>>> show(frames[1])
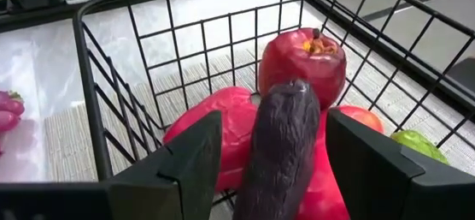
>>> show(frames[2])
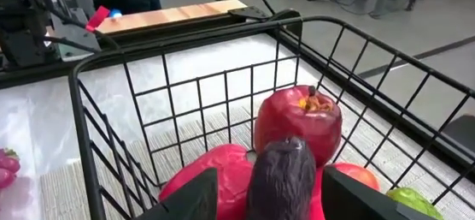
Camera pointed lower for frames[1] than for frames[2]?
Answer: Yes.
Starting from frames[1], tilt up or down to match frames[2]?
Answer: Up.
